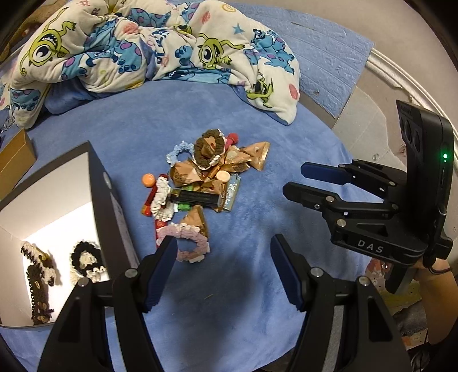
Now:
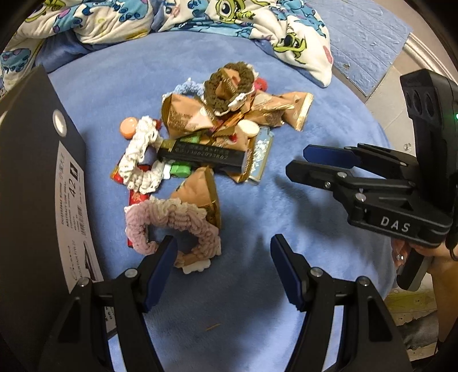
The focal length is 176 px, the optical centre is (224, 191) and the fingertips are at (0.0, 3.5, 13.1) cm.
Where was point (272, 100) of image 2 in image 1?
[237, 155]
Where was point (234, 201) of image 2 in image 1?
[216, 222]
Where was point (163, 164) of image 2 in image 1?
[173, 203]
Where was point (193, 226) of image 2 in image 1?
[193, 236]
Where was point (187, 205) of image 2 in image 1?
[190, 225]
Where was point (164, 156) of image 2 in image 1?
[173, 199]
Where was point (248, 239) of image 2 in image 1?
[225, 243]
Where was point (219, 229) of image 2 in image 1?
[207, 238]
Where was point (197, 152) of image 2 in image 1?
[193, 196]
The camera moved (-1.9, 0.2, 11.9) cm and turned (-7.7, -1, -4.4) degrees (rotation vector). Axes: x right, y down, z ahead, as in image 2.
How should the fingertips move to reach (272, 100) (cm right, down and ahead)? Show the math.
In image 1: (237, 155)
Lens distortion: too large to triangulate
Estimated depth ~ 17.6 cm
Right of the camera ~ 5.5 cm
Down from the camera ~ -10.4 cm
From the fingertips = (right, down, depth) - fingertips = (5.5, -10.4, 17.6) - (0.0, 3.5, 13.1) = (5.5, -13.9, 4.5) cm
Between the fingers? no
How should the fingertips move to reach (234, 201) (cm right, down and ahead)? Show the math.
In image 1: (216, 222)
Lens distortion: small
Corrected for the turn = (216, 222) rotated by (7.7, 1, 4.4) degrees = (218, 197)
Shift in x = 218 - 234 = -16 px
Pixels from centre = 218 - 224 = -6 px
Depth = (focal length * move right - pixels from centre * move ahead) / shift = (176 * (-1.9) - (-6) * 11.9) / (-16) = (-334.4 - (-71.4)) / (-16) = -263 / (-16) = 16.4 cm
Right of the camera = (x - centre x) * depth / focal length = (234 - 224) * 16.4 / 176 = 0.9 cm
Down from the camera = (y - centre y) * depth / focal length = (201 - 191) * 16.4 / 176 = 0.9 cm
From the fingertips = (right, down, depth) - fingertips = (0.9, 0.9, 16.4) - (0.0, 3.5, 13.1) = (0.9, -2.6, 3.3) cm
Between the fingers? no
